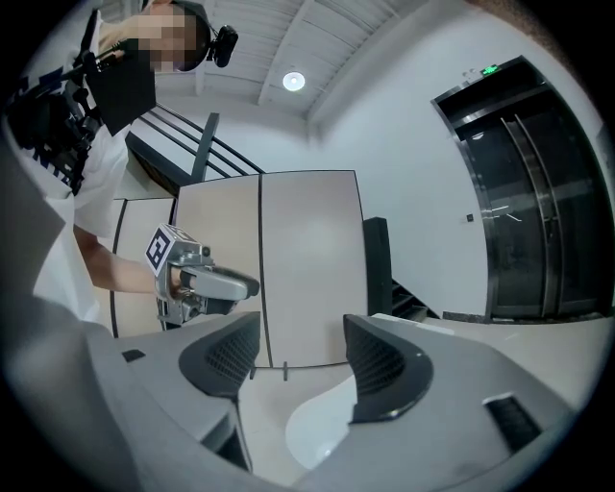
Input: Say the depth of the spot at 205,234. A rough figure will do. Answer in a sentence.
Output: The spot at 205,234 is at a depth of 117 centimeters.
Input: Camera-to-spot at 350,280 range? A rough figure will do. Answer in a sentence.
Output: The camera depth at the spot at 350,280 is 116 centimeters.
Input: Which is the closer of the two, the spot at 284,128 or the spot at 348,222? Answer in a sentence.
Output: Between the spot at 284,128 and the spot at 348,222, the one that comes first in depth is the spot at 348,222.
